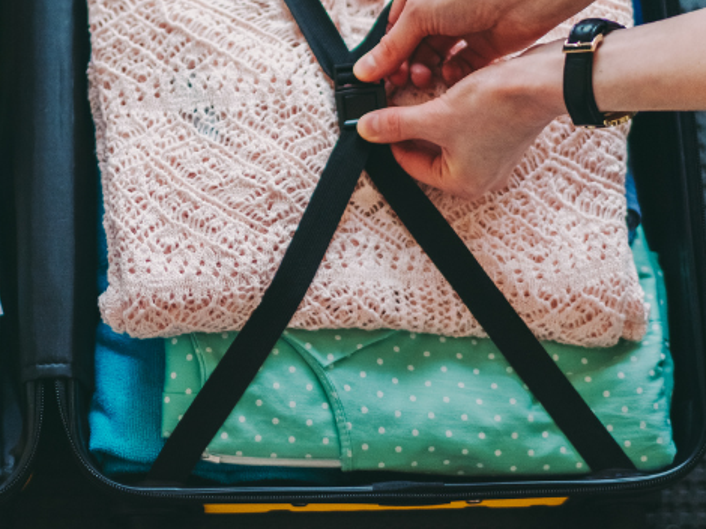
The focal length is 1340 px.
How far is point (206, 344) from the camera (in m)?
0.744
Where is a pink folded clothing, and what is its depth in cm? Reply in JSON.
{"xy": [277, 125], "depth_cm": 75.5}
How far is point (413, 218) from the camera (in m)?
0.744
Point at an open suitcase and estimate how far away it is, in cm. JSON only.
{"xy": [56, 254], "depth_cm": 76.3}
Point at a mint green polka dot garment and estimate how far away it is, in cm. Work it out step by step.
Pixel: (430, 399)
Edges: (165, 408), (669, 391)
Size in the image = sqrt((669 - 165)**2 + (408 - 391)**2) = 504 px
Real size ~ 27.9 cm
Distance = focal length * real size / size in the image = 1340 * 27.9 / 504 = 74.2 cm
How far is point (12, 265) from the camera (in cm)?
79.2
